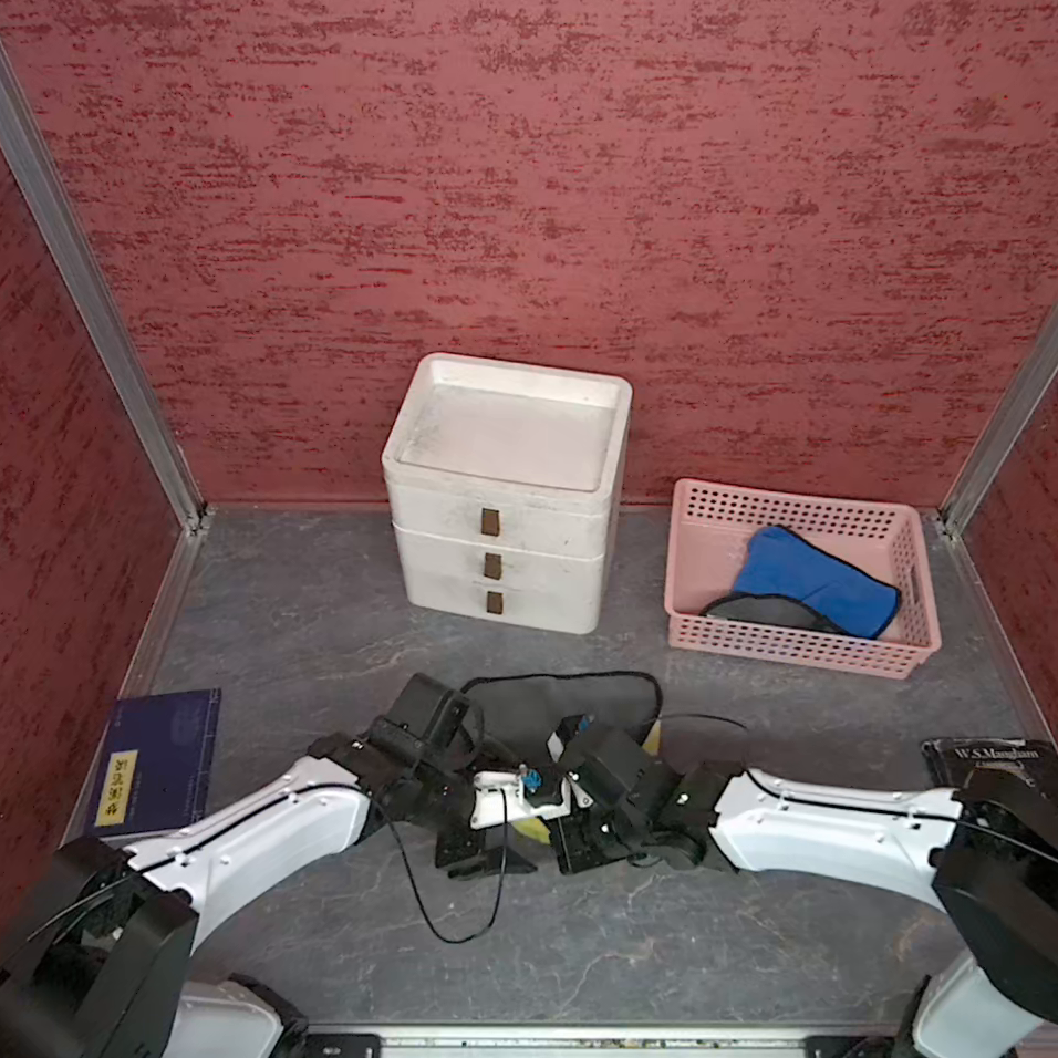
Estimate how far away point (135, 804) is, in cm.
92.3
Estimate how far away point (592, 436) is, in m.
0.983
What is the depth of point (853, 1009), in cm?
80.3
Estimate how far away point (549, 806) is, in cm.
72.3
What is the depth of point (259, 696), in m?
1.026
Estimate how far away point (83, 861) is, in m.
0.452
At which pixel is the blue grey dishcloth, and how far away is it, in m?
(785, 578), 1.141 m
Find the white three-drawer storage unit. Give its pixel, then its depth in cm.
(505, 476), 92.7 cm
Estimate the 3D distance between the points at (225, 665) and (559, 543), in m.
0.475
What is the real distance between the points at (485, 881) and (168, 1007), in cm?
46.4
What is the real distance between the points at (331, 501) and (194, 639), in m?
0.300
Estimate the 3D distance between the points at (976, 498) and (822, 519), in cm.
26.5
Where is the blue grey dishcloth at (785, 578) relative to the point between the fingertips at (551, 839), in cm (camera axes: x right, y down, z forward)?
33.7, -28.4, 27.5
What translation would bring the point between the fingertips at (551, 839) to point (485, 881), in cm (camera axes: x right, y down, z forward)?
-7.3, 5.0, 1.3
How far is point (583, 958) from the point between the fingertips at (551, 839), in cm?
12.2
